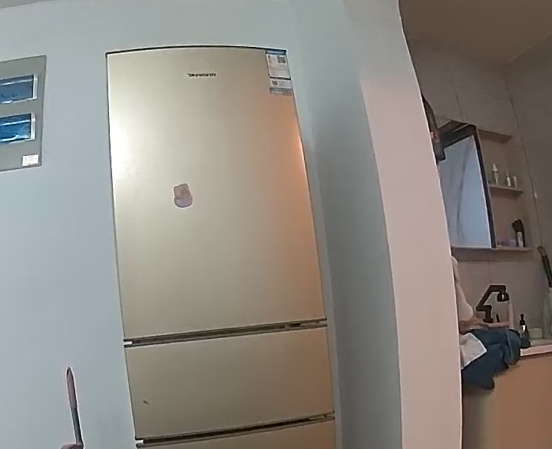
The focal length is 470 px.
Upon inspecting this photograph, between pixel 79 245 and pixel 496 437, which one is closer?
pixel 496 437

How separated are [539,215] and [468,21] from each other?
1.030 meters

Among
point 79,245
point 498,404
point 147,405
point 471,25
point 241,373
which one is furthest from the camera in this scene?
point 471,25

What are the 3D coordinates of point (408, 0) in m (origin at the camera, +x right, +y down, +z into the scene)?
(0.614, -1.062, 1.952)

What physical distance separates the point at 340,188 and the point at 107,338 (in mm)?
990

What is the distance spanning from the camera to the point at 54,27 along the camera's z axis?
1.761 metres

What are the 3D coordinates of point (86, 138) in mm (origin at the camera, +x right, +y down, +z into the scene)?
(-695, -353, 1675)

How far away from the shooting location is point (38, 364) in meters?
1.429

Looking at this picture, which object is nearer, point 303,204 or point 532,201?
point 303,204

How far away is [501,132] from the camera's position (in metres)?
2.257

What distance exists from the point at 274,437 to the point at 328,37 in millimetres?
1438

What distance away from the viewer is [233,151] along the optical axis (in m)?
1.262

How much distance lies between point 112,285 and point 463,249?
1.460m

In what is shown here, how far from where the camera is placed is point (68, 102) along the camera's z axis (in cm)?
169.3

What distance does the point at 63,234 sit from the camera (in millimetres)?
1565

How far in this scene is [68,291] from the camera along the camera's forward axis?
1523mm

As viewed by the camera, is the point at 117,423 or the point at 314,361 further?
the point at 117,423

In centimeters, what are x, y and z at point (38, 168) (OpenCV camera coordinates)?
(-86.2, -24.8, 159.8)

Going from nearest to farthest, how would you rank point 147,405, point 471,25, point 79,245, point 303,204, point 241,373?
point 147,405
point 241,373
point 303,204
point 79,245
point 471,25

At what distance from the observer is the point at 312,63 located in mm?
1906

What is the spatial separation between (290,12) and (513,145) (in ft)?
4.217

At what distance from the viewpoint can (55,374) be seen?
143.7 centimetres

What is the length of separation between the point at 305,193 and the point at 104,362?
890 millimetres
